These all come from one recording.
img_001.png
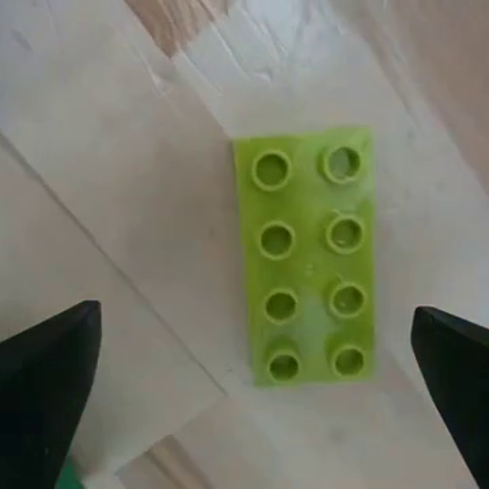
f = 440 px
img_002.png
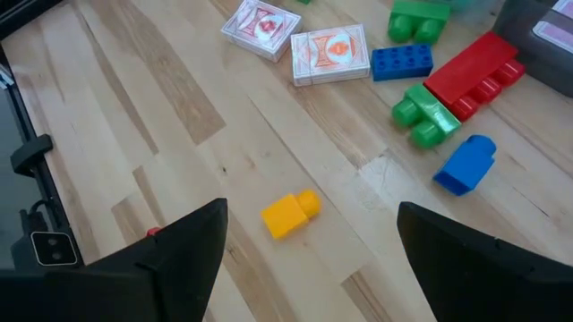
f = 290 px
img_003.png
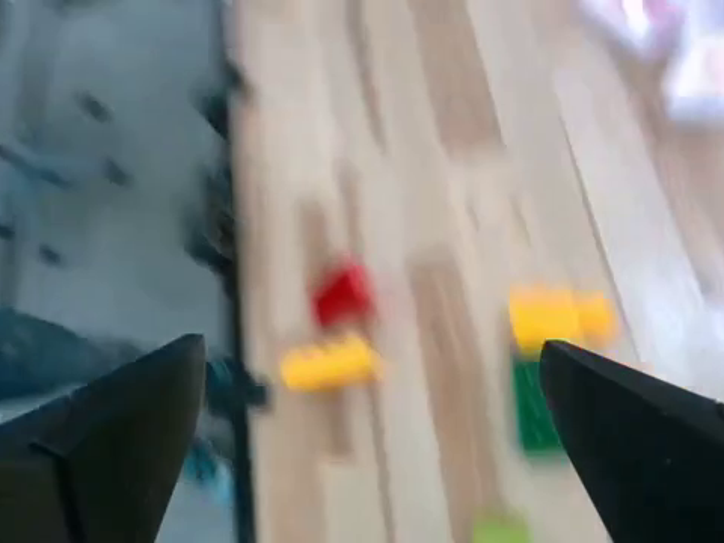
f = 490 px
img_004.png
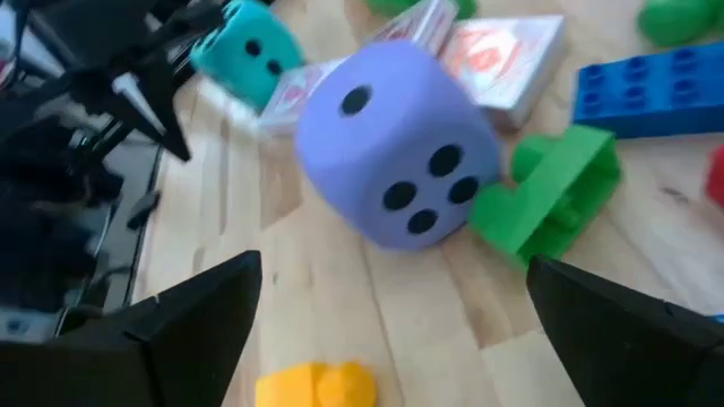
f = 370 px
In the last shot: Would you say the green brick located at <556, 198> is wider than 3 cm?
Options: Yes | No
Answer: Yes
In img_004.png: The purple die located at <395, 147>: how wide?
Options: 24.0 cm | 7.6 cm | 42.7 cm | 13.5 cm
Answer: 7.6 cm
